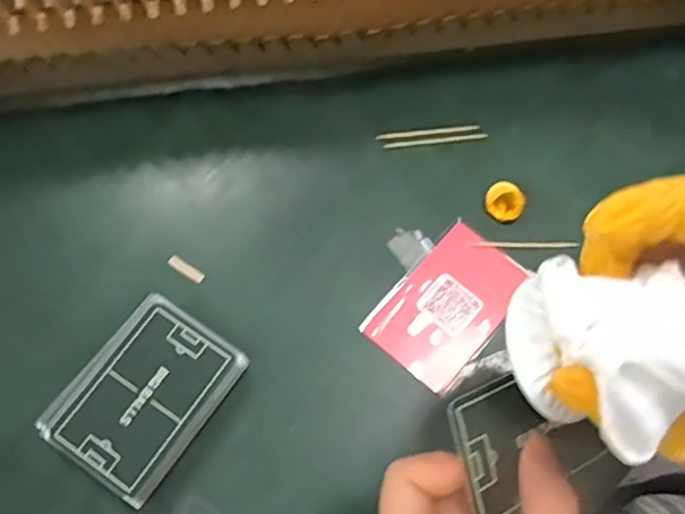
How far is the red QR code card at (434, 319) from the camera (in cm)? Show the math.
Edge pixels: (496, 248), (398, 364)
Physical size ≈ 8.3 cm
Size in pixels = sqrt((496 - 398)^2 + (364 - 248)^2) = 152 px
Focal length ≈ 640 px
Depth = focal length * physical size / size in pixels = 640 * 8.3 / 152 = 34.9 cm
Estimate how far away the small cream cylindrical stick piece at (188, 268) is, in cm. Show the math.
Edge pixels: (168, 257), (203, 281)
Physical size ≈ 2.3 cm
Size in pixels = sqrt((203 - 168)^2 + (281 - 257)^2) = 42 px
Depth = focal length * physical size / size in pixels = 640 * 2.3 / 42 = 35.0 cm
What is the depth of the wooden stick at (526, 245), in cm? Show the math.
Edge pixels: (477, 246), (578, 246)
Physical size ≈ 5.7 cm
Size in pixels = 578 - 477 = 101 px
Depth = focal length * physical size / size in pixels = 640 * 5.7 / 101 = 36.1 cm
